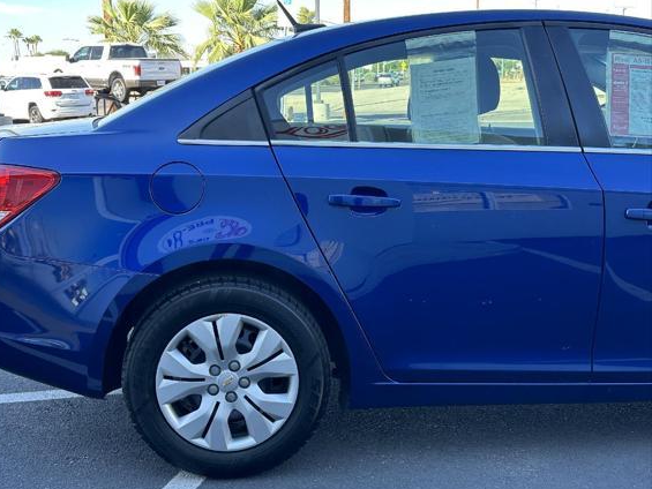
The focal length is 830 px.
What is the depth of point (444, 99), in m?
3.07
